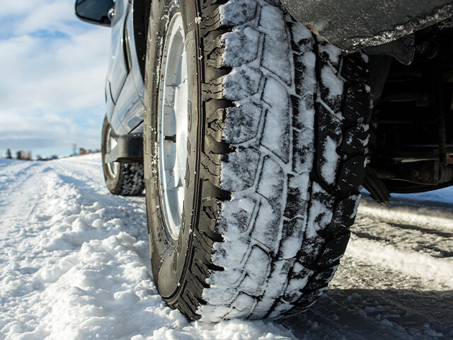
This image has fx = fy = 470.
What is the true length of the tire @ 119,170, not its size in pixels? 0.74 m, roughly.
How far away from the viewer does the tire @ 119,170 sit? Around 4.14 m.
